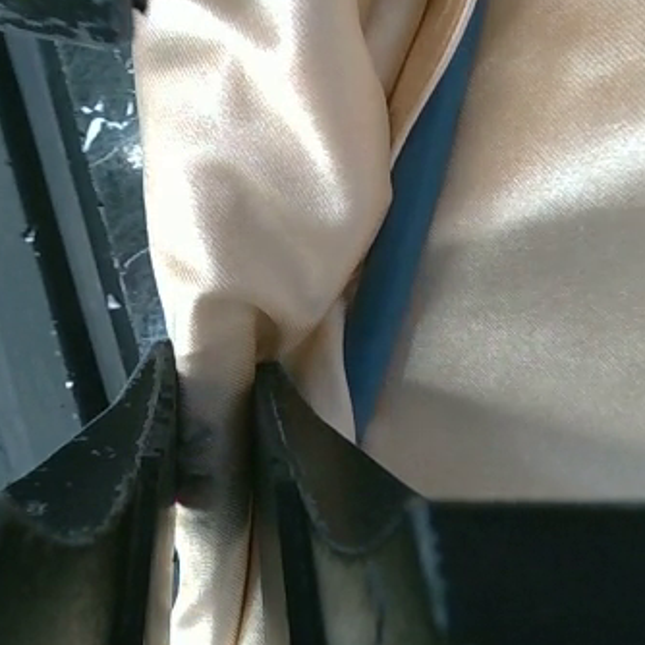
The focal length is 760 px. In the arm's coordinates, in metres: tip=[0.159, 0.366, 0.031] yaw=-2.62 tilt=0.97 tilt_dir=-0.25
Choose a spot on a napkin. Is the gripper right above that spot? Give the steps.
Napkin: at (261, 124)
Where the gripper would land: (294, 340)
Gap right in the picture: about 0.020 m (as if seen from straight overhead; perspective puts the point's pixel left of the landing spot)
Gap up in the picture: about 0.049 m
Picture right, in the arm's axes = (cos(yaw), sin(yaw)) = (cos(-2.62), sin(-2.62)) = (-0.867, -0.498)
Picture up, in the arm's axes = (-sin(yaw), cos(yaw)) = (0.498, -0.867)
Move = gap right * picture right + gap up * picture up = 0.020 * (-0.867, -0.498) + 0.049 * (0.498, -0.867) = (0.007, -0.052) m
Goal = tip + move = (0.159, 0.366) + (0.007, -0.052) = (0.166, 0.314) m
Distance to move = sqrt(0.007^2 + (-0.052)^2) = 0.052 m
Lined up (within 0.02 m)? 0.052 >= 0.02, so no
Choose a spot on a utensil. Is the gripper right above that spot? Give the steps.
Utensil: at (412, 244)
Where the gripper would land: (294, 340)
Gap right in the picture: about 0.029 m
Gap up in the picture: about 0.027 m
Picture right, in the arm's axes = (cos(yaw), sin(yaw)) = (cos(-2.62), sin(-2.62)) = (-0.867, -0.498)
Picture up, in the arm's axes = (-sin(yaw), cos(yaw)) = (0.498, -0.867)
Move = gap right * picture right + gap up * picture up = 0.029 * (-0.867, -0.498) + 0.027 * (0.498, -0.867) = (-0.012, -0.038) m
Goal = tip + move = (0.159, 0.366) + (-0.012, -0.038) = (0.147, 0.328) m
Distance to move = sqrt((-0.012)^2 + (-0.038)^2) = 0.040 m
Lined up (within 0.02 m)? 0.040 >= 0.02, so no
